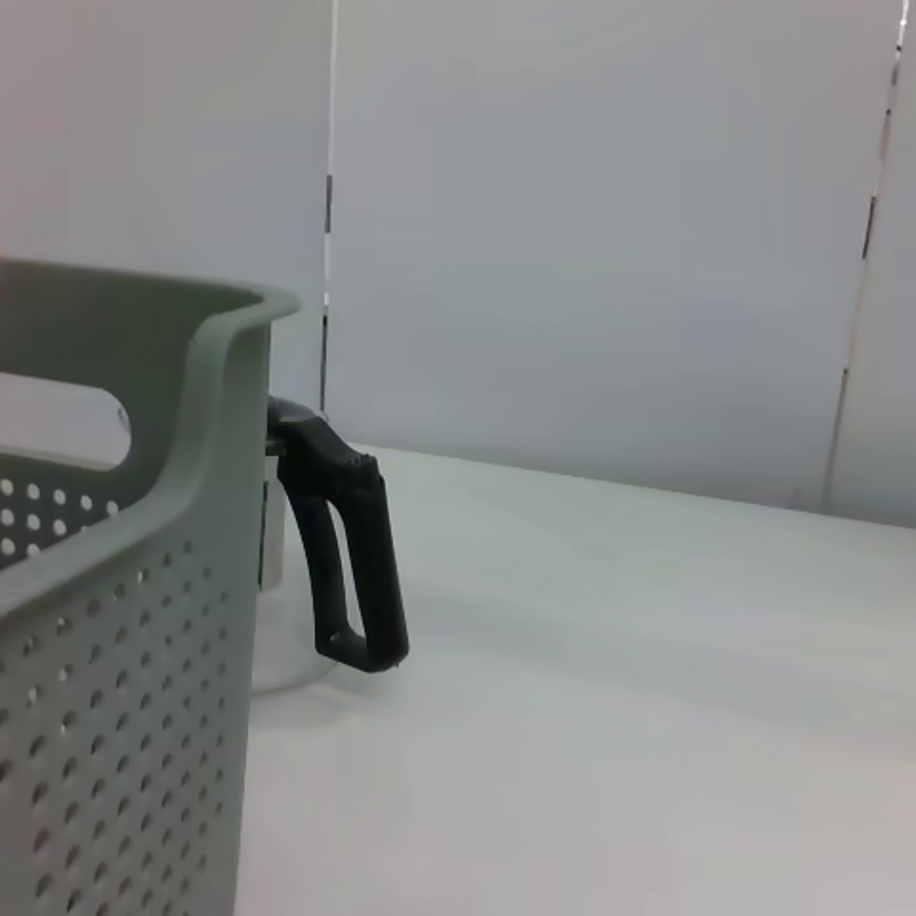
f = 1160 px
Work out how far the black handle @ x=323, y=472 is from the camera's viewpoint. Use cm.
47.4 cm
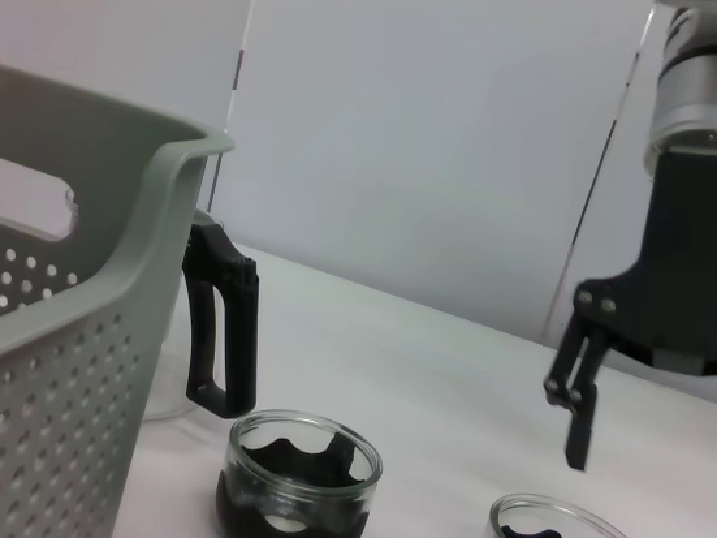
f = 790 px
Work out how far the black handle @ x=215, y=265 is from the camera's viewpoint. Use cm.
43.4 cm
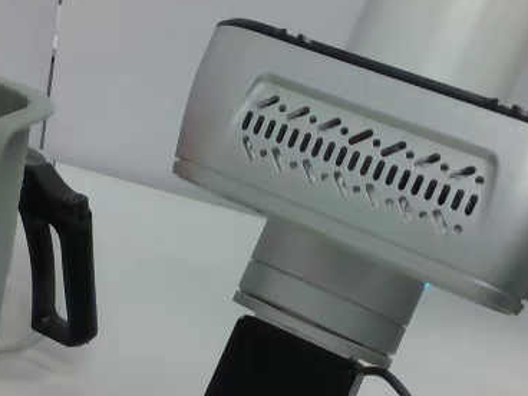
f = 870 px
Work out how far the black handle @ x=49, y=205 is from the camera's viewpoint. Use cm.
50.1 cm
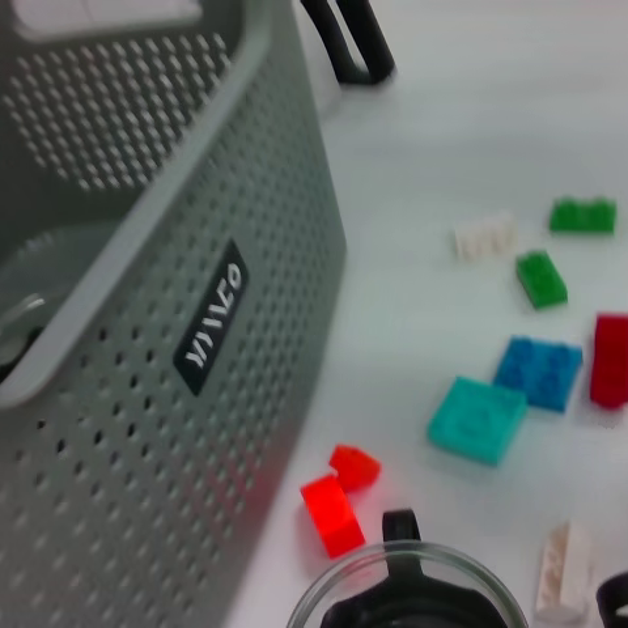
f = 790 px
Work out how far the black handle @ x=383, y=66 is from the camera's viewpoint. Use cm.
52.9 cm
